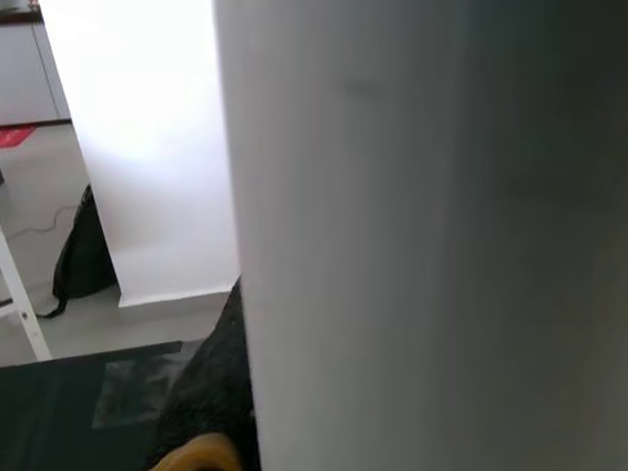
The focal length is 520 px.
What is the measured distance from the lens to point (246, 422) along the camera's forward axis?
0.228ft

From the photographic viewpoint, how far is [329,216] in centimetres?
5.1

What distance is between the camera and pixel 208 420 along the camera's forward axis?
6.8 centimetres

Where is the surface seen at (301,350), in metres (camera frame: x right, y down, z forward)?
(-0.001, 0.013, 0.061)

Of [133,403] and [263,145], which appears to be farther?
[133,403]

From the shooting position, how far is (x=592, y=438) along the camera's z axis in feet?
0.183

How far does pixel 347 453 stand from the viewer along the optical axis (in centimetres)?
6.2

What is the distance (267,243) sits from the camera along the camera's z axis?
5.9cm

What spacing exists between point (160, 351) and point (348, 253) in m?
0.340

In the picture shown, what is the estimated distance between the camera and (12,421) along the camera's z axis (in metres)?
0.321

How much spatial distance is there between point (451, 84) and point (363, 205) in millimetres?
14

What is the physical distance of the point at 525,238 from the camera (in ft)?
0.148

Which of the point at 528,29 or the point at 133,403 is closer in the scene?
the point at 528,29

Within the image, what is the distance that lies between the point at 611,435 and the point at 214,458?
46mm

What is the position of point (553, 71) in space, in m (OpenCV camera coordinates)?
(0.019, -0.013, 0.040)

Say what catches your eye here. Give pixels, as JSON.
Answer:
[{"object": "bag", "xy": [85, 260]}]
